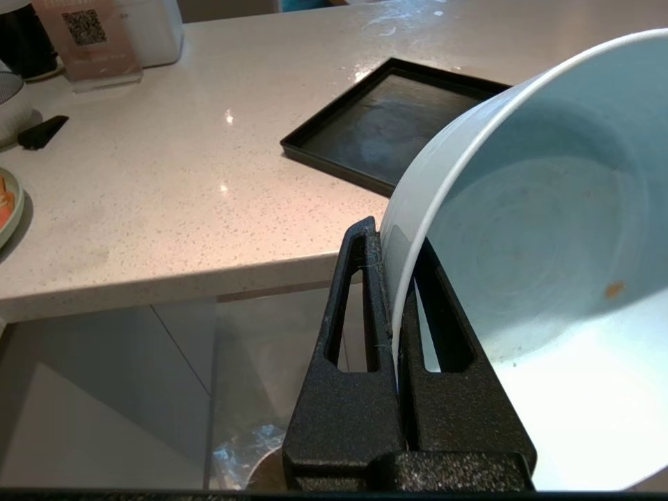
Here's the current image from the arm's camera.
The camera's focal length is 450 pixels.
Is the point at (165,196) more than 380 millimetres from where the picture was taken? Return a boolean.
true
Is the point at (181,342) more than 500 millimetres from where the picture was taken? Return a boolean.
true
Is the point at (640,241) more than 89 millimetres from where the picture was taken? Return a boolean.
true
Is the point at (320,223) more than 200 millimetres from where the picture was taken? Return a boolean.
true
